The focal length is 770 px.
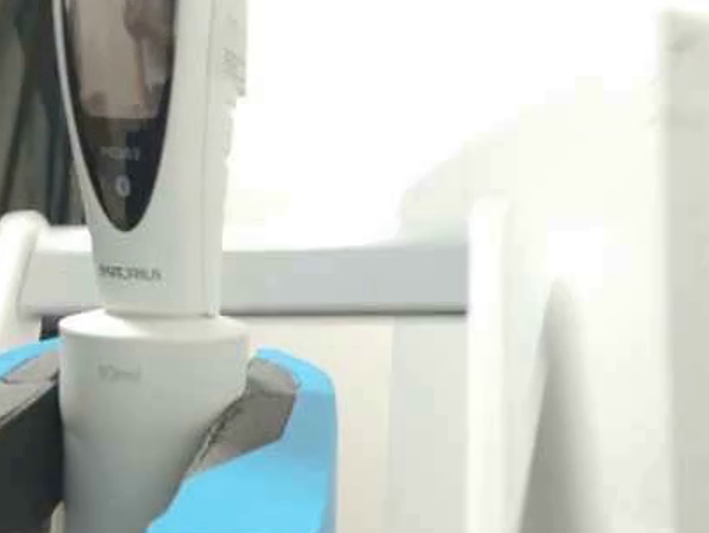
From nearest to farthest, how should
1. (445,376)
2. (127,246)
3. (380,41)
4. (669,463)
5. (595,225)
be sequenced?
(127,246) < (669,463) < (595,225) < (445,376) < (380,41)

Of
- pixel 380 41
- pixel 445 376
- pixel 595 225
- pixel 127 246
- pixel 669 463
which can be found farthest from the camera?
pixel 380 41

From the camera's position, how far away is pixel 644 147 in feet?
1.193

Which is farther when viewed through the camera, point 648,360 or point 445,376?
point 445,376

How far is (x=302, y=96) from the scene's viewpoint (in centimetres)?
134.9

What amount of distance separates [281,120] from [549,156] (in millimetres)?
964

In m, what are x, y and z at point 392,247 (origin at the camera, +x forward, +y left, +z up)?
(0.415, -0.021, 0.010)

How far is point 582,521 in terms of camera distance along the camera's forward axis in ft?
1.232

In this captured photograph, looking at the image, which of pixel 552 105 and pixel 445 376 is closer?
pixel 552 105

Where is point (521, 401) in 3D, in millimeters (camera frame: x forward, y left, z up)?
(448, -99, -81)

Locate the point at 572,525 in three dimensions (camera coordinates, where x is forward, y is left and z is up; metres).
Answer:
(0.385, -0.112, -0.134)

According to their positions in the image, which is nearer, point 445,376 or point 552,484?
point 552,484

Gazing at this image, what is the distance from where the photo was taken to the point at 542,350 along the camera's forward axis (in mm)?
431

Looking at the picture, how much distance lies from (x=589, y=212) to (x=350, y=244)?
5.09 inches

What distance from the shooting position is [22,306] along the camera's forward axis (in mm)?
442

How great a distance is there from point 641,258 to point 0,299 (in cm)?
33.7

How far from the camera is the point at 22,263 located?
44.9 cm

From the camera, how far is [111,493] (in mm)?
109

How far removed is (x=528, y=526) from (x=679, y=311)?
16.3cm

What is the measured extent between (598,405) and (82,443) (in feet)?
1.024

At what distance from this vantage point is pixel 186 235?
106 mm

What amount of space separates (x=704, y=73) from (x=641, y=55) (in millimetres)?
31

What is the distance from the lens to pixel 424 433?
586 mm
